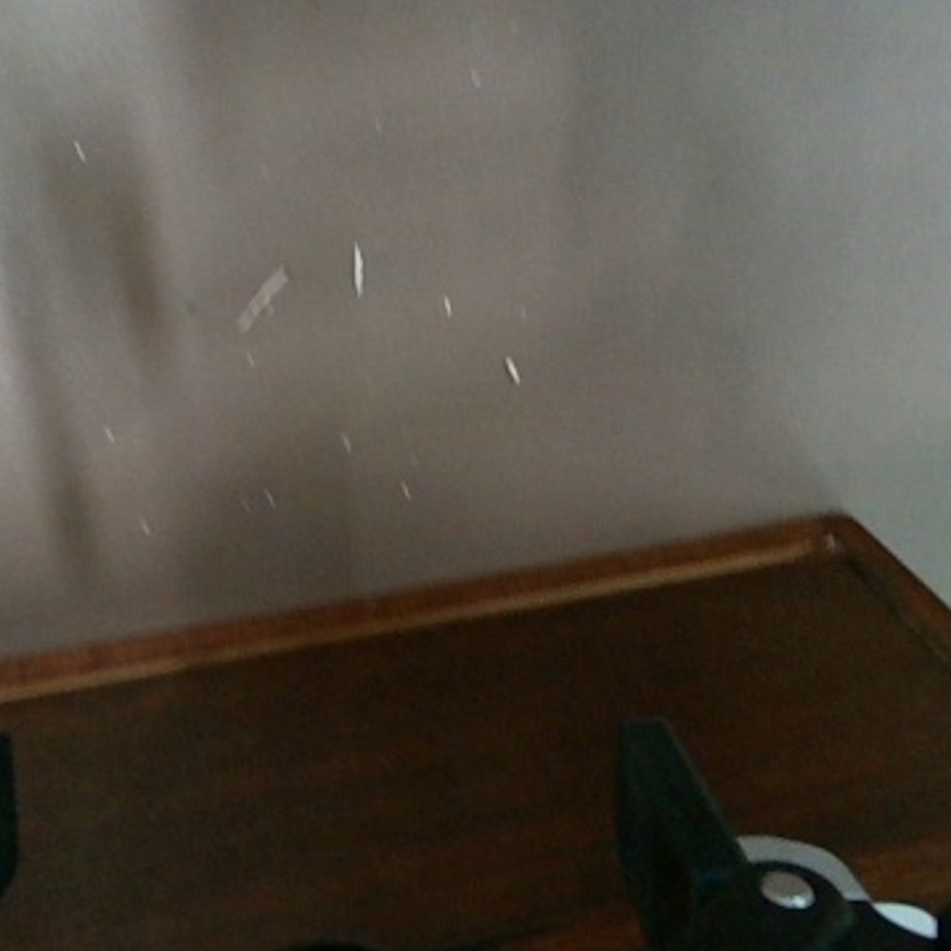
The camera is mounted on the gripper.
Query: up/down in my cam frame to face the small white scrap at (x=274, y=284)
Reply in plain English.
Result: Up, as the camera sees it.
Query: Find the left/right offset of the small white scrap at (x=274, y=284) relative to the tips of the gripper. Reply in plain English.
Result: That's 1.5 centimetres left.
Query: After a 4 centimetres push forward along its pointing axis, is the end effector still shy of the small white scrap at (x=274, y=284)?
Result: Yes.
